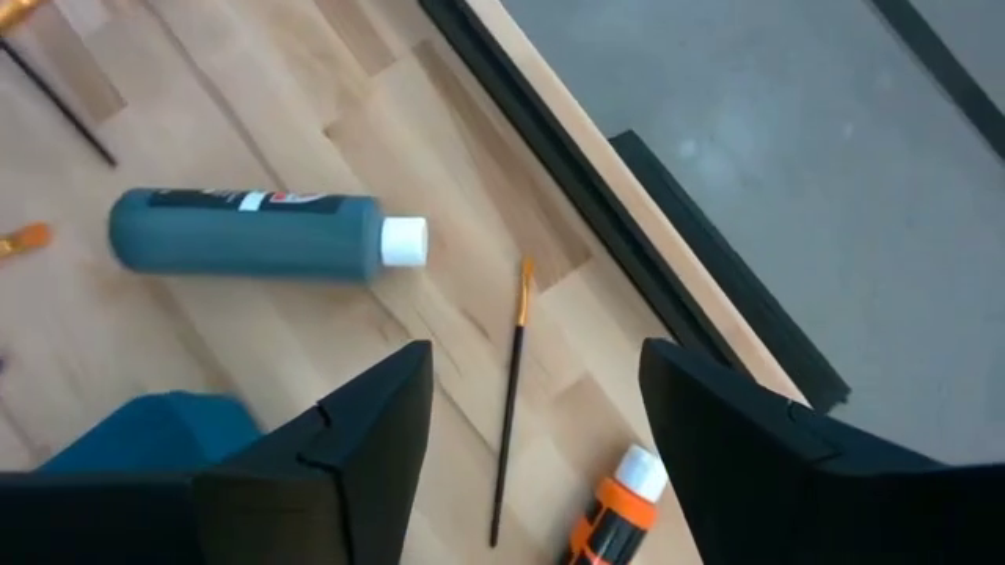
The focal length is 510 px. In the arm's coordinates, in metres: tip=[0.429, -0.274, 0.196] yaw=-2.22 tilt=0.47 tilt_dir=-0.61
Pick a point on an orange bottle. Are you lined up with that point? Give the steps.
Orange bottle: pixel (616, 506)
Going straight down, the gripper lands at: (524, 345)
Gap right in the image ≈ 0.048 m
Gap up in the image ≈ -0.085 m
Image right, in the arm's axes = (cos(yaw), sin(yaw)) = (cos(-2.22), sin(-2.22)) = (-0.605, -0.797)
Image up, in the arm's axes = (-sin(yaw), cos(yaw)) = (0.797, -0.605)
Move = gap right * image right + gap up * image up = 0.048 * (-0.605, -0.797) + (-0.085) * (0.797, -0.605) = (-0.097, 0.013) m
Goal = tip + move = (0.429, -0.274) + (-0.097, 0.013) = (0.332, -0.261) m
Distance to move = sqrt((-0.097)^2 + 0.013^2) = 0.098 m
Lined up (within 0.02 m)? 0.098 >= 0.02, so no
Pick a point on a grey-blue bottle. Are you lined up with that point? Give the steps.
Grey-blue bottle: pixel (253, 236)
Going straight down, the gripper lands at: (524, 345)
Gap right in the image ≈ -0.145 m
Gap up in the image ≈ 0.058 m
Image right, in the arm's axes = (cos(yaw), sin(yaw)) = (cos(-2.22), sin(-2.22)) = (-0.605, -0.797)
Image up, in the arm's axes = (-sin(yaw), cos(yaw)) = (0.797, -0.605)
Move = gap right * image right + gap up * image up = -0.145 * (-0.605, -0.797) + 0.058 * (0.797, -0.605) = (0.134, 0.080) m
Goal = tip + move = (0.429, -0.274) + (0.134, 0.080) = (0.563, -0.194) m
Distance to move = sqrt(0.134^2 + 0.080^2) = 0.156 m
Lined up (within 0.02 m)? 0.156 >= 0.02, so no
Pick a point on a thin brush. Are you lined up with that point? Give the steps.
Thin brush: pixel (507, 410)
Going straight down, the gripper lands at: (524, 345)
Gap right in the image ≈ -0.010 m
Gap up in the image ≈ -0.038 m
Image right, in the arm's axes = (cos(yaw), sin(yaw)) = (cos(-2.22), sin(-2.22)) = (-0.605, -0.797)
Image up, in the arm's axes = (-sin(yaw), cos(yaw)) = (0.797, -0.605)
Move = gap right * image right + gap up * image up = -0.010 * (-0.605, -0.797) + (-0.038) * (0.797, -0.605) = (-0.024, 0.031) m
Goal = tip + move = (0.429, -0.274) + (-0.024, 0.031) = (0.405, -0.243) m
Distance to move = sqrt((-0.024)^2 + 0.031^2) = 0.039 m
Lined up (within 0.02 m)? 0.039 >= 0.02, so no
